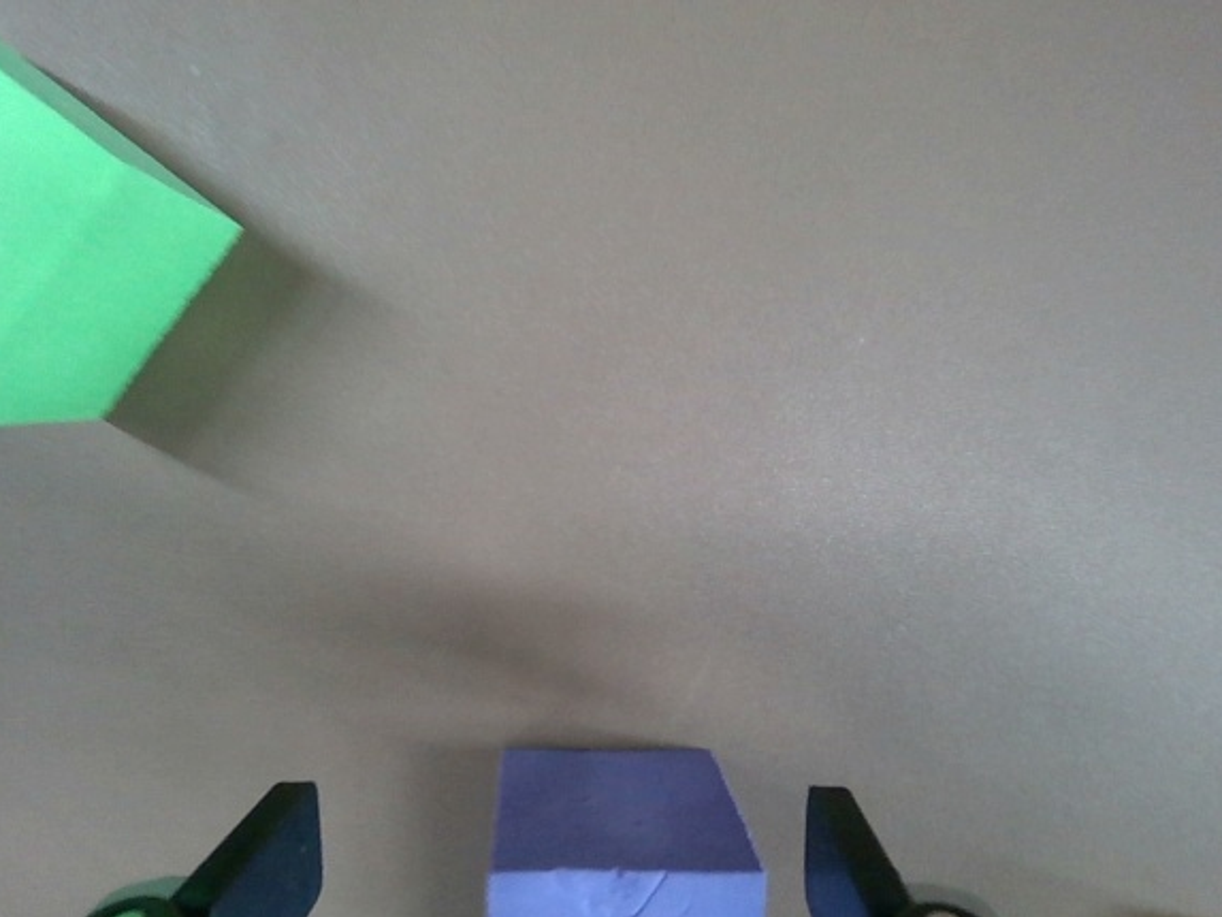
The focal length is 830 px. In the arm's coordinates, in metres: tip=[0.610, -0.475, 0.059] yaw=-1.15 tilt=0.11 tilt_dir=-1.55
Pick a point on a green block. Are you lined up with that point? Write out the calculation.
Green block: at (33, 244)
Where the gripper would land: (554, 718)
Gap right in the picture ≈ -0.089 m
Gap up in the picture ≈ 0.113 m
Picture right, in the arm's axes = (cos(yaw), sin(yaw)) = (cos(-1.15), sin(-1.15)) = (0.408, -0.913)
Picture up, in the arm's axes = (-sin(yaw), cos(yaw)) = (0.913, 0.408)
Move = gap right × picture right + gap up × picture up = -0.089 × (0.408, -0.913) + 0.113 × (0.913, 0.408) = (0.067, 0.127) m
Goal = tip + move = (0.610, -0.475) + (0.067, 0.127) = (0.677, -0.348) m
Distance to move = √(0.067² + 0.127²) = 0.144 m
Lined up (within 0.02 m)? 0.144 ≥ 0.02, so no
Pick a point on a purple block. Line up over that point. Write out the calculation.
Purple block: at (628, 883)
Where the gripper would land: (554, 718)
Gap right in the picture ≈ 0.014 m
Gap up in the picture ≈ -0.014 m
Picture right, in the arm's axes = (cos(yaw), sin(yaw)) = (cos(-1.15), sin(-1.15)) = (0.408, -0.913)
Picture up, in the arm's axes = (-sin(yaw), cos(yaw)) = (0.913, 0.408)
Move = gap right × picture right + gap up × picture up = 0.014 × (0.408, -0.913) + (-0.014) × (0.913, 0.408) = (-0.007, -0.018) m
Goal = tip + move = (0.610, -0.475) + (-0.007, -0.018) = (0.603, -0.493) m
Distance to move = √((-0.007)² + (-0.018)²) = 0.019 m
Lined up before the move (within 0.02 m)? 0.019 < 0.02, so yes
